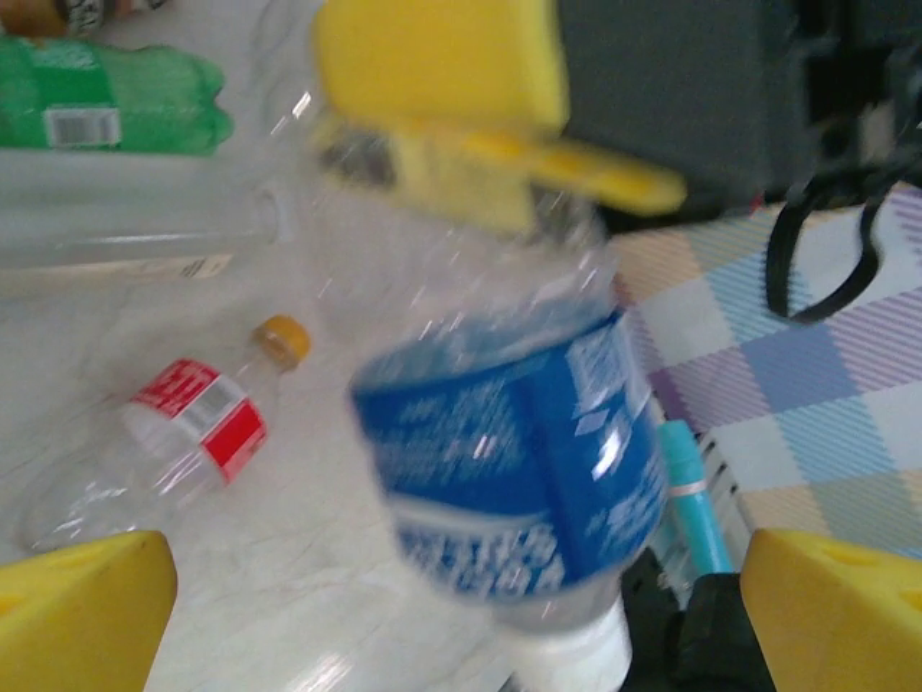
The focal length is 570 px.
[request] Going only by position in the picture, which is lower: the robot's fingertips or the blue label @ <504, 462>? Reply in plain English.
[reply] The robot's fingertips are lower in the picture.
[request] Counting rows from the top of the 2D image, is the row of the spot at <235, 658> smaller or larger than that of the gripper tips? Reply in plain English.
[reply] The row number is larger for the spot at <235, 658>.
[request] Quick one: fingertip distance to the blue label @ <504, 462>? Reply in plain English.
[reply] Something like 19 millimeters.
